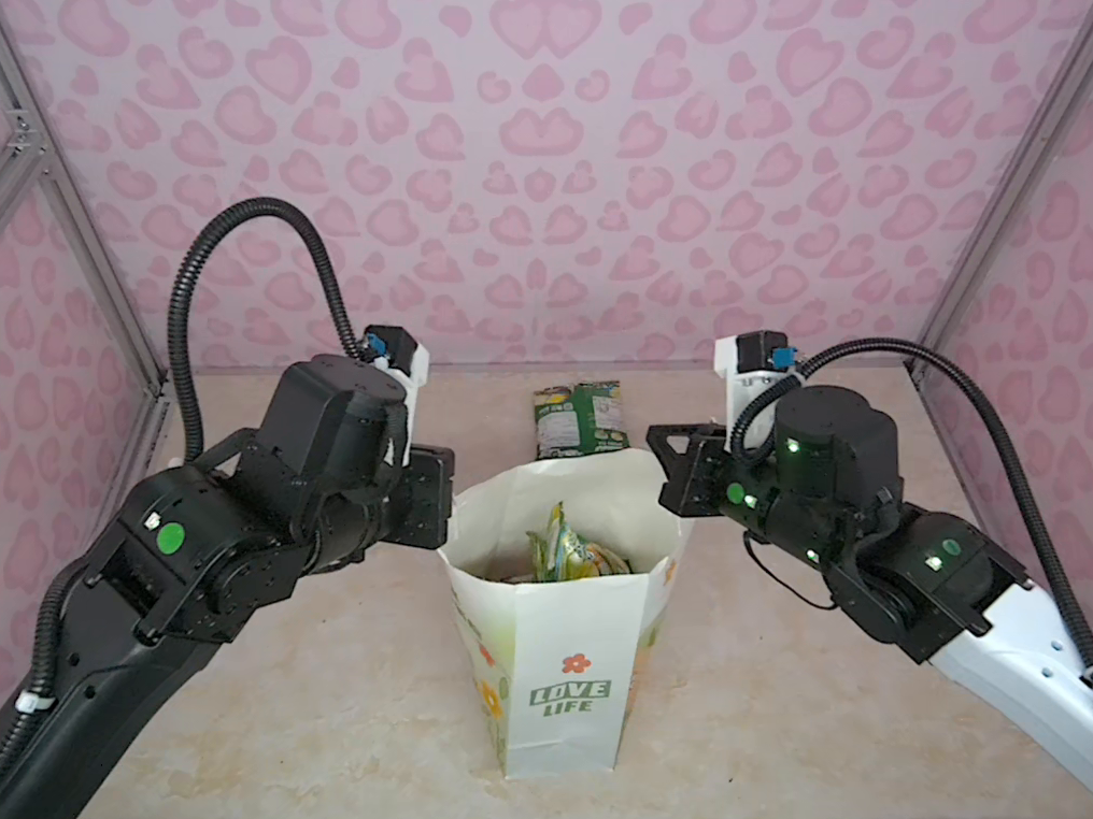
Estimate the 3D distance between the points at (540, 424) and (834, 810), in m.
0.585
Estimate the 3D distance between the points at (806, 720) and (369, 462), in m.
0.678
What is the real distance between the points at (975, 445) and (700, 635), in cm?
54.0
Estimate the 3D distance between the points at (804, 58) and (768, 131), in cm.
9.0
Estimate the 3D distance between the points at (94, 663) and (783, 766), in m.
0.734
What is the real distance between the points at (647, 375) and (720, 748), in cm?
56.4
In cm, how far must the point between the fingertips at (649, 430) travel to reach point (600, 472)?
7.8
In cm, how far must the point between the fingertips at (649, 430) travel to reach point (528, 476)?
12.0
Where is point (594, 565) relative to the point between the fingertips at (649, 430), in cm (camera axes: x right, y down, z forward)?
-3.9, 12.9, 7.1
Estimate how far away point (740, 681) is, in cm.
92.2
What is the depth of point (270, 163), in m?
1.006
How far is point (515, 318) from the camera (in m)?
1.199
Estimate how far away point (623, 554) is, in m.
0.833
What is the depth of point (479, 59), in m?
0.922
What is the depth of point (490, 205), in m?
1.054
